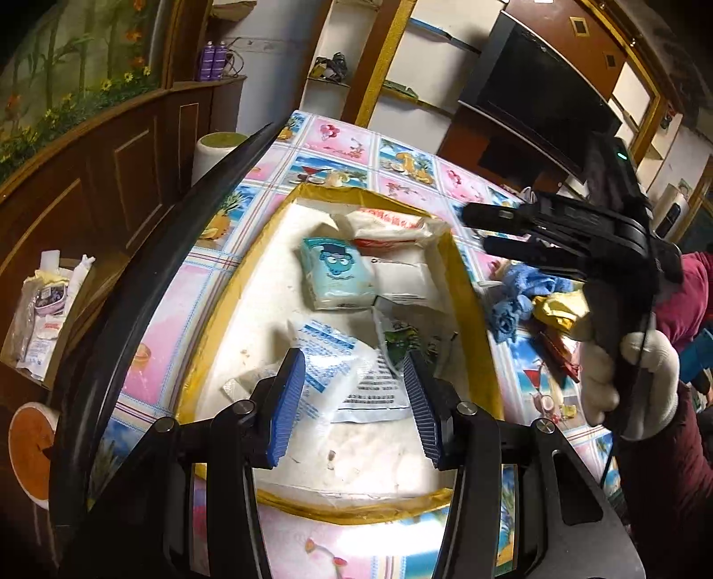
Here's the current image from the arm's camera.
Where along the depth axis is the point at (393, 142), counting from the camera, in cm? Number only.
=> 53.2
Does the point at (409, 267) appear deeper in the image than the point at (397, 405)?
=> yep
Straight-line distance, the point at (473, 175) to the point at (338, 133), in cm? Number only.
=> 34.3
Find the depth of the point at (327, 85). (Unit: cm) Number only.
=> 117.4
